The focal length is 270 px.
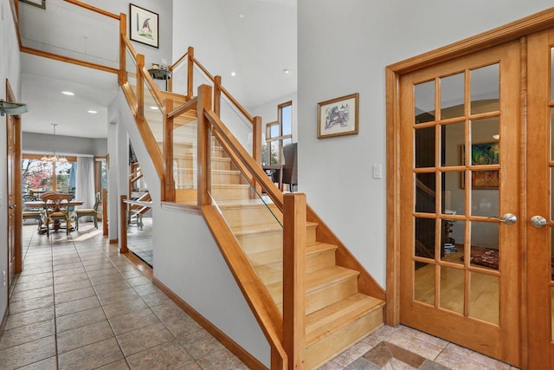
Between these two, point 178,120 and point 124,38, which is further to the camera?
point 124,38

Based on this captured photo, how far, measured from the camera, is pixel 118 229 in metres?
5.25

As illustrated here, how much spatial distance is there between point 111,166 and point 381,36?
539 cm

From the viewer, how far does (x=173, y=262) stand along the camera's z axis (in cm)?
267

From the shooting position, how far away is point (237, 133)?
378 centimetres

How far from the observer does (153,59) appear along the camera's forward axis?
5629 mm

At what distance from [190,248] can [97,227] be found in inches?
256

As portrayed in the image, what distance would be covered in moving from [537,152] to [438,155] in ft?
1.77

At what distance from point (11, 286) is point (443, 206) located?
4.44 m

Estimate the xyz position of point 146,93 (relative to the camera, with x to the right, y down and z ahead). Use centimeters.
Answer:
(-177, -125, 373)

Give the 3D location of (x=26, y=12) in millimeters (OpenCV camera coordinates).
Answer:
(-3801, -2613, 4156)

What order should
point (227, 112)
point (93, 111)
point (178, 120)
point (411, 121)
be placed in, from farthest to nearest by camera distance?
1. point (93, 111)
2. point (227, 112)
3. point (178, 120)
4. point (411, 121)

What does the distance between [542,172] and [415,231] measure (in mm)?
845

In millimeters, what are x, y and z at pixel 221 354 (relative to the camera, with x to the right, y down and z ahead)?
(-375, 1141, 1843)

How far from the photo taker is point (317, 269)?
7.89 ft

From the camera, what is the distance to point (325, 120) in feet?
8.61

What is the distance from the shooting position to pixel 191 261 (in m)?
2.36

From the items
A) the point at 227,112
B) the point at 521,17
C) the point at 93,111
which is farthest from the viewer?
the point at 93,111

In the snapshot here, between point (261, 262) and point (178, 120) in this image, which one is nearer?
point (261, 262)

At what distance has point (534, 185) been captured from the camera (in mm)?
1659

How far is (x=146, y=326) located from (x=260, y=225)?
135 centimetres

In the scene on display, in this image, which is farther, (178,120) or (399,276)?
(178,120)

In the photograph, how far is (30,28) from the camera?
413 cm
